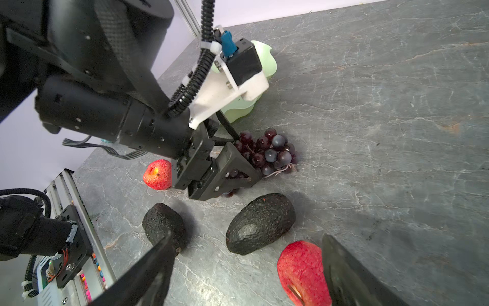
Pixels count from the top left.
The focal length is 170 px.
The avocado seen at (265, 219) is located 10.3 centimeters from the end effector's fingertips.
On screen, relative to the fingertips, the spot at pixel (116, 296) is lower.
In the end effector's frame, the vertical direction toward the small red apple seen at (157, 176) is down.
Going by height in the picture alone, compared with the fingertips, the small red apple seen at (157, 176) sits higher.
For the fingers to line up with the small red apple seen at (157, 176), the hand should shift 16.1 centimeters left.
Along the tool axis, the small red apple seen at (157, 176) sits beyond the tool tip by 19.6 centimeters.
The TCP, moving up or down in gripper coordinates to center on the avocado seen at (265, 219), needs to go 6.6 centimeters down.
